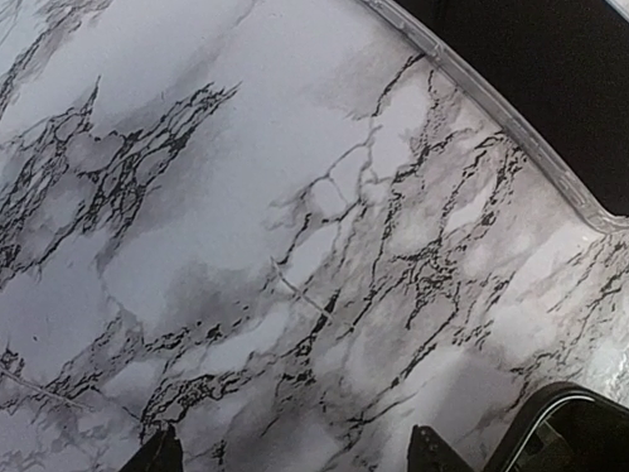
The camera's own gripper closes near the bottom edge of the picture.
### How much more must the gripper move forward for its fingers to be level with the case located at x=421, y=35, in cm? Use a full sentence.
The axial distance from the jaws to the case located at x=421, y=35 is 7.1 cm.

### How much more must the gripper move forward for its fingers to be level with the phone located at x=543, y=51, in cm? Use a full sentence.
The axial distance from the jaws to the phone located at x=543, y=51 is 6.2 cm.

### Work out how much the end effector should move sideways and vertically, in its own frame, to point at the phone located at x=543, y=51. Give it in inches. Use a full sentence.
The sideways and vertical offset from the gripper's axis to the phone located at x=543, y=51 is 3.1 in to the right and 3.7 in up.

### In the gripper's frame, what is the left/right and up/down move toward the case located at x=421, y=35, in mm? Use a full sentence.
Aligning the claw with the case located at x=421, y=35 in the gripper's own frame takes 40 mm to the right and 93 mm up.

